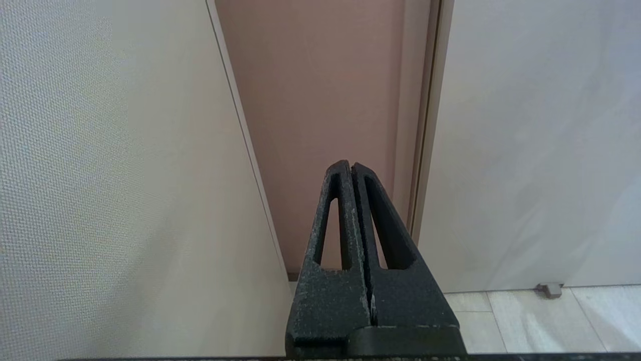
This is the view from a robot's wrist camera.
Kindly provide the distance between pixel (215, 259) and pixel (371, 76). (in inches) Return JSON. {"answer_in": 14.2}
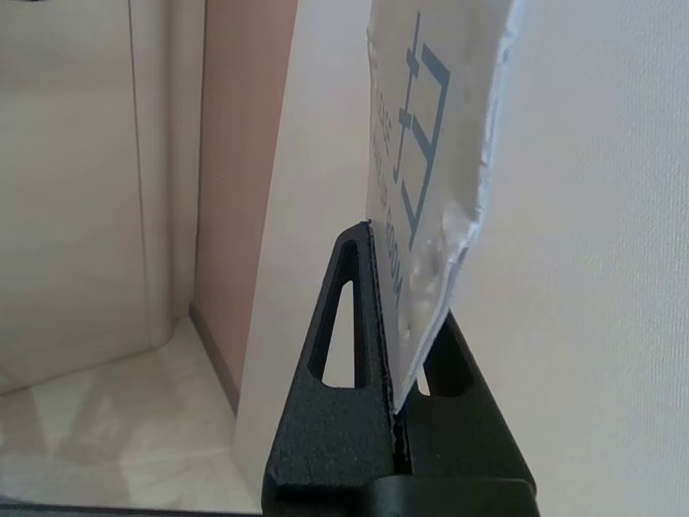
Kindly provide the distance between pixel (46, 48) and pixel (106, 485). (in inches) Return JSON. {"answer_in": 25.5}
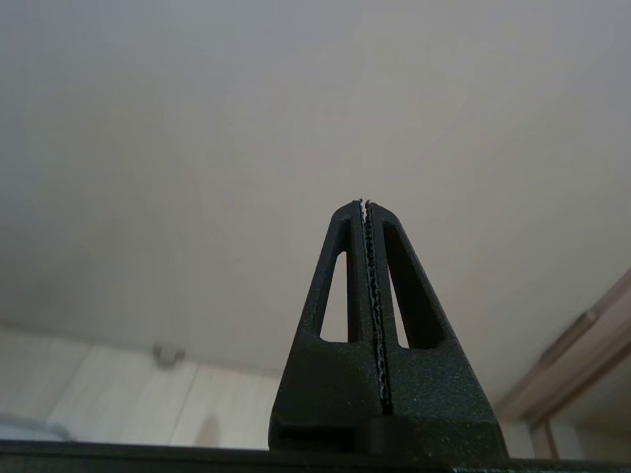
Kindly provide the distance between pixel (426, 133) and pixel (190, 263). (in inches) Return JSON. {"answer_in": 14.4}
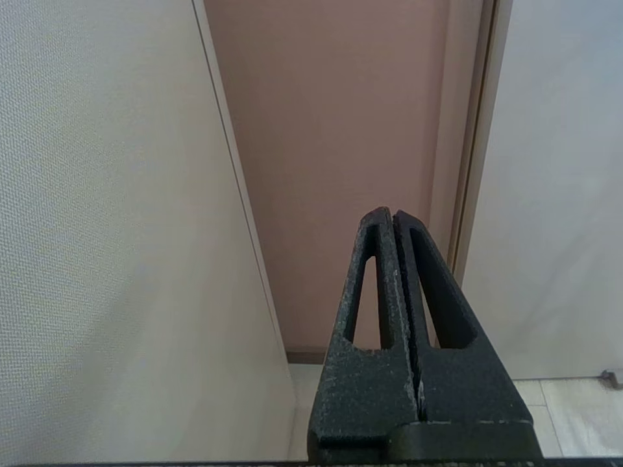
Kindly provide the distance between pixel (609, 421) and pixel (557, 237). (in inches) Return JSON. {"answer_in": 15.6}
